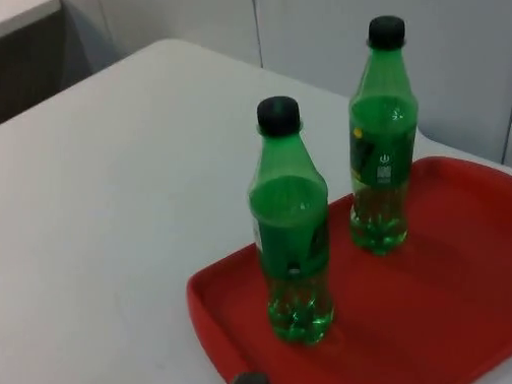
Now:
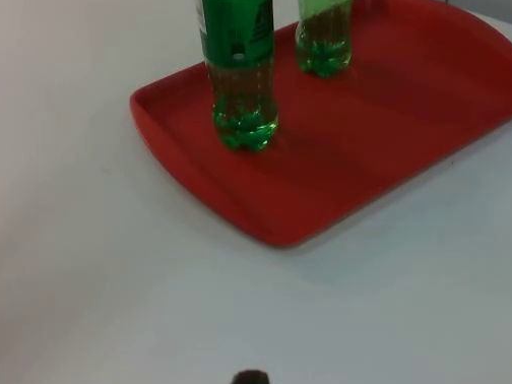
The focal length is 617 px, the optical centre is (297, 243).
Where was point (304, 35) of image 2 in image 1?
[358, 212]
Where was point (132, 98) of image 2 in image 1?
[189, 284]
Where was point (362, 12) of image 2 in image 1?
[415, 179]
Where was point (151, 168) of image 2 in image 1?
[206, 364]
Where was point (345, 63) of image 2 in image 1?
[402, 240]
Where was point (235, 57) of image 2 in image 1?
[291, 271]
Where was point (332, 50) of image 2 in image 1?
[388, 227]
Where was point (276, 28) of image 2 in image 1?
[330, 196]
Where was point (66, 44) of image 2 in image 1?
[126, 217]
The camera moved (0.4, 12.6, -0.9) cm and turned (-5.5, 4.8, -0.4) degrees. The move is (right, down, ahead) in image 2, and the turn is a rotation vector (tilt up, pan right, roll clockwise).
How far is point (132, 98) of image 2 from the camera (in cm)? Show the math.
Match in image 1: (189, 284)
Lens distortion: small
With the camera's turn undone = (189, 284) rotated by (5.5, -4.8, 0.4) degrees = (135, 224)
Shift in y = 224 - 98 = 126 px
Pixels from centre = 224 - 243 = -19 px
Depth = (focal length * move down - pixels from centre * move ahead) / shift = (617 * 12.6 - (-19) * (-0.9)) / 126 = (7774.2 - 17.1) / 126 = 7757.1 / 126 = 61.6 cm
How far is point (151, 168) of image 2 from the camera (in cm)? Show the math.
Match in image 1: (206, 364)
Lens distortion: small
With the camera's turn undone = (206, 364) rotated by (5.5, -4.8, 0.4) degrees = (153, 304)
Shift in y = 304 - 168 = 136 px
Pixels from centre = 304 - 243 = 61 px
Depth = (focal length * move down - pixels from centre * move ahead) / shift = (617 * 12.6 - 61 * (-0.9)) / 136 = (7774.2 - (-54.9)) / 136 = 7829.1 / 136 = 57.6 cm
